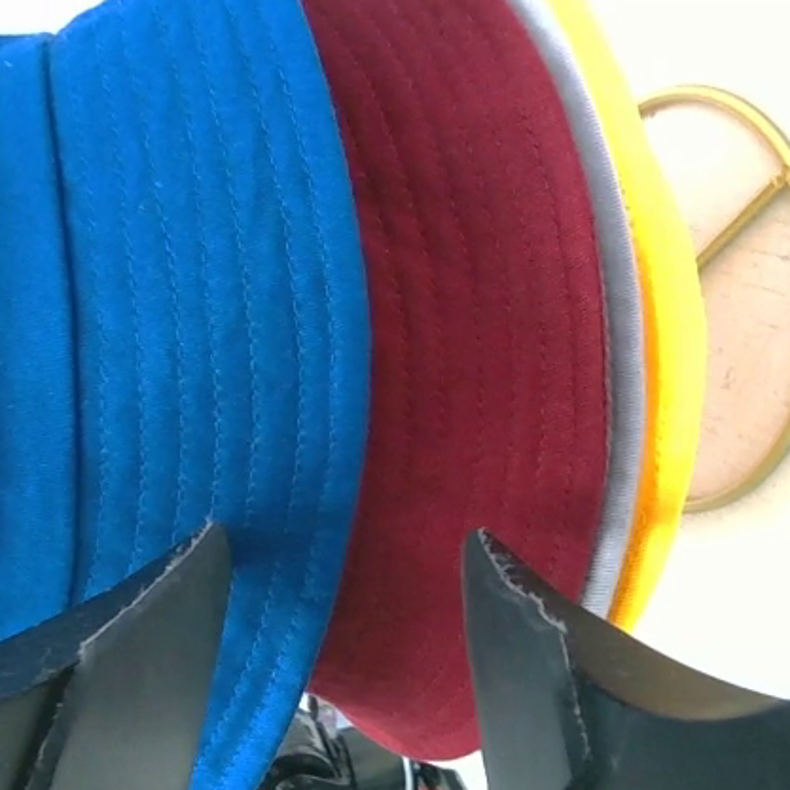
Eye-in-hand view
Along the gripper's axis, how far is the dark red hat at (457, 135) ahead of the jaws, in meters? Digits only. 0.06
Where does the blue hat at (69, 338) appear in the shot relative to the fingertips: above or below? above
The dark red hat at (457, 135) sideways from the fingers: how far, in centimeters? right: 2
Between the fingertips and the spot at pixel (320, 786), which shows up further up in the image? the fingertips
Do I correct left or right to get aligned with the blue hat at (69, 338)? left
